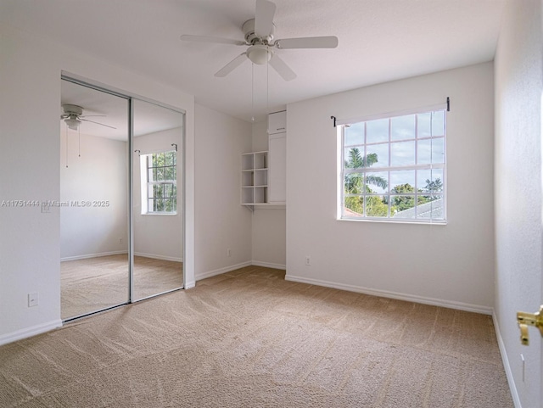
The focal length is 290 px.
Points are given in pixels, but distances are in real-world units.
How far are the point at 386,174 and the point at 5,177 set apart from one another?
3958 mm

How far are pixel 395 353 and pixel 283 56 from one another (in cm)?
291

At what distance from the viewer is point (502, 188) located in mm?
2322

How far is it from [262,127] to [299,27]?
9.90 feet

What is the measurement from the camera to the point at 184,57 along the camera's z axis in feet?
9.70

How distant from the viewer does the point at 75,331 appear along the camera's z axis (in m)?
2.66

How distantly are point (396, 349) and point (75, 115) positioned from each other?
3793 millimetres

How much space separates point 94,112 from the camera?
3205 mm

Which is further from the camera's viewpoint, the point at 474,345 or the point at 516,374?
the point at 474,345

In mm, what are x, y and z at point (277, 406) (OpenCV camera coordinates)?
(32, 1181, 1679)

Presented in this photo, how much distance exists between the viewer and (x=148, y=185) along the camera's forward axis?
3.65m

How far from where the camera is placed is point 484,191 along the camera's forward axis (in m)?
3.05

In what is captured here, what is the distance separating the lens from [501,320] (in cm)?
234

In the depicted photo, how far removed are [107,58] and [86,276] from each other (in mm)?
2362

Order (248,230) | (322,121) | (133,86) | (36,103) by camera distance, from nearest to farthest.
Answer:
(36,103), (133,86), (322,121), (248,230)

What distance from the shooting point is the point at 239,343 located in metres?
2.44

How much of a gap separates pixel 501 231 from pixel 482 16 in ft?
5.73

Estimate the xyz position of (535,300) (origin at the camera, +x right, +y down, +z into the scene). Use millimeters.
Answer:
(1167, 427, 1272)

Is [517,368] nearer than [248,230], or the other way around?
[517,368]

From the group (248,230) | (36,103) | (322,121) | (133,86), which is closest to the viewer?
(36,103)

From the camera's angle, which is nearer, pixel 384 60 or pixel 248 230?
pixel 384 60

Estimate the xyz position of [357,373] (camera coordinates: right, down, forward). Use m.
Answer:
(0.60, 1.19, 2.02)

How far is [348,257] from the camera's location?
3.91 metres
